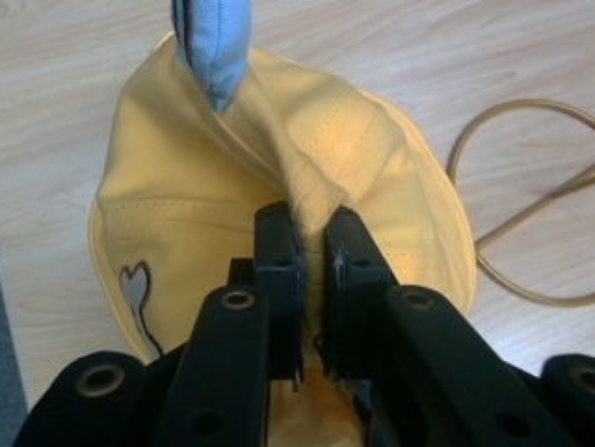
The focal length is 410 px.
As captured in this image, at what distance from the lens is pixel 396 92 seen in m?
0.323

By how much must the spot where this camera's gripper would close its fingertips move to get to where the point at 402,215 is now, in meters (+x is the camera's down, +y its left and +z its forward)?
(-0.005, -0.032, 0.019)

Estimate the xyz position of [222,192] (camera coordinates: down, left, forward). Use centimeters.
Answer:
(-1.0, 2.4, 12.6)

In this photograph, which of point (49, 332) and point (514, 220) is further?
point (514, 220)

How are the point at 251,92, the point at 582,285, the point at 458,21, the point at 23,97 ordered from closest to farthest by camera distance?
the point at 251,92, the point at 23,97, the point at 582,285, the point at 458,21

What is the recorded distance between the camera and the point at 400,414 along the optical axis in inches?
2.79

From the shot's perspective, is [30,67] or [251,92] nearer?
[251,92]

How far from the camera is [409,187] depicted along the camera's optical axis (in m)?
0.139

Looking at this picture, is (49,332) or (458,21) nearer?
(49,332)

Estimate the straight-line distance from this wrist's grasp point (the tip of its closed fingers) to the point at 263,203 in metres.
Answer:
0.019

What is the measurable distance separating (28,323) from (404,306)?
263mm

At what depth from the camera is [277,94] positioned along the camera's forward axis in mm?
142

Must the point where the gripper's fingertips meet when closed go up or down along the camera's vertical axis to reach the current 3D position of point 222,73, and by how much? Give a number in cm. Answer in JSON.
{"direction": "up", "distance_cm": 3.8}

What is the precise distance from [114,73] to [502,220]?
310 mm

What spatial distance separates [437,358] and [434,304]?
0.050 ft

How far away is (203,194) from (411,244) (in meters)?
0.067

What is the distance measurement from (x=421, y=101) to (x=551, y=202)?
4.88 inches

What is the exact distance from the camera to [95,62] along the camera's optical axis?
0.956 feet

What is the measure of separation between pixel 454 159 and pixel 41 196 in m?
0.300

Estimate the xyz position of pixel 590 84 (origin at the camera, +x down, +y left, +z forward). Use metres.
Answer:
(-0.114, -0.240, 0.350)

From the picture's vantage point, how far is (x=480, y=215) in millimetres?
310

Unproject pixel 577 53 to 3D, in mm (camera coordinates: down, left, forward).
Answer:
(-142, -233, 355)

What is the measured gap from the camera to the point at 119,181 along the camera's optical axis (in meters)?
0.132

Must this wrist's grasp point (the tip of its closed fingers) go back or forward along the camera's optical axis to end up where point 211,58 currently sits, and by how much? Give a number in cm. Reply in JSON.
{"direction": "back", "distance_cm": 2.0}

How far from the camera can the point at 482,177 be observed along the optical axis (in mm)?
316

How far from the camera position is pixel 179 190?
12.8cm

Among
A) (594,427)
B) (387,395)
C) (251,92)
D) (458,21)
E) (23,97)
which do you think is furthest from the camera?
(458,21)
